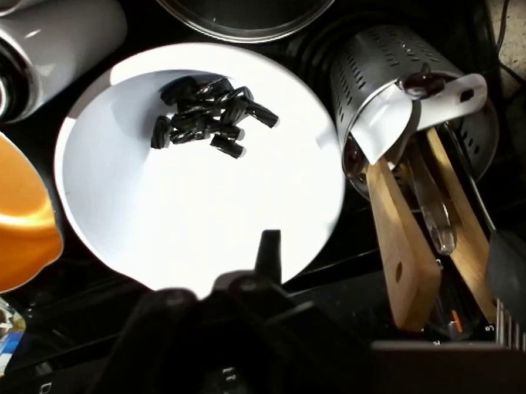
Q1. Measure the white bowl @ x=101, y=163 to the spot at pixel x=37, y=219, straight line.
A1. roughly 18.1 centimeters

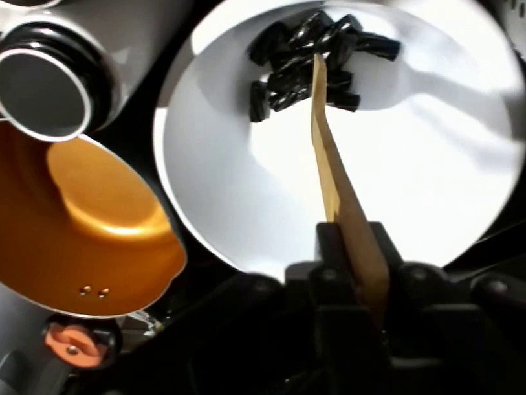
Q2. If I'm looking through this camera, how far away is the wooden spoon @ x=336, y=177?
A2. 18.1 centimeters.

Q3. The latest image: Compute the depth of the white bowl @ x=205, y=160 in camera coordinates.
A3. Close to 42.9 centimeters.

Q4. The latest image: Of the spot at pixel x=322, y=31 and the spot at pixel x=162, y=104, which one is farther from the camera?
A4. That would be the spot at pixel x=322, y=31.

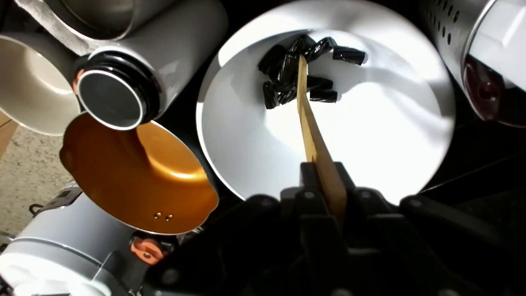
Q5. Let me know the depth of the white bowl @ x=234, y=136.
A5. Close to 41.3 centimeters.

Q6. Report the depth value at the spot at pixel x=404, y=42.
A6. Roughly 25.6 centimeters from the viewpoint.

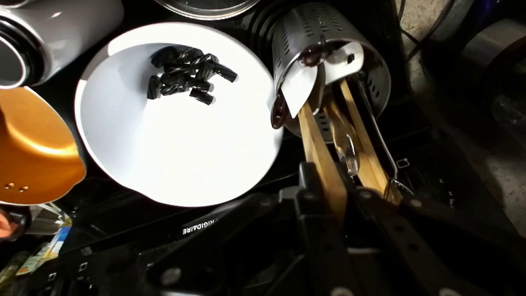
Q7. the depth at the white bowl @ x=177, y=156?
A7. Maybe 52.9 centimeters.

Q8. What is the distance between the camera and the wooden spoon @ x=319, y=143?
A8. It's about 17.6 centimeters away.

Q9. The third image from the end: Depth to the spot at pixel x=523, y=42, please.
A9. The depth is 26.2 centimeters.

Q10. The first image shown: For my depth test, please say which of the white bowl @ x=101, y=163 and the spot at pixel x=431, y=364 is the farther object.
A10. The white bowl @ x=101, y=163 is deeper.

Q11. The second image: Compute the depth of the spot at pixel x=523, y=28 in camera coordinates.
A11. 25.5 centimeters.

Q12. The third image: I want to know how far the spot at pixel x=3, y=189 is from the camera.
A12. Around 85.3 centimeters.

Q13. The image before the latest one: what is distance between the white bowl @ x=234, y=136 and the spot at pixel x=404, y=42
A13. It's about 23.6 centimeters.

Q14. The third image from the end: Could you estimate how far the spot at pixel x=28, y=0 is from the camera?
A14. It's 25.4 centimeters away.

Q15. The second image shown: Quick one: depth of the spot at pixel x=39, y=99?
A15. That's 25.5 centimeters.

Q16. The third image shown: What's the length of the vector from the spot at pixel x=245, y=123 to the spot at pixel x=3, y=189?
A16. approx 83.9 centimeters

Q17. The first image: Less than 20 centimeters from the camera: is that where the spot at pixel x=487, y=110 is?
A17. no

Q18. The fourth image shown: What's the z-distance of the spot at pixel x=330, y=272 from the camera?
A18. Looks like 7.6 centimeters.

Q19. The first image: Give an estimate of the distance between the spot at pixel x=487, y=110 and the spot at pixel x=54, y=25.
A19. Straight line: 33.6 centimeters.

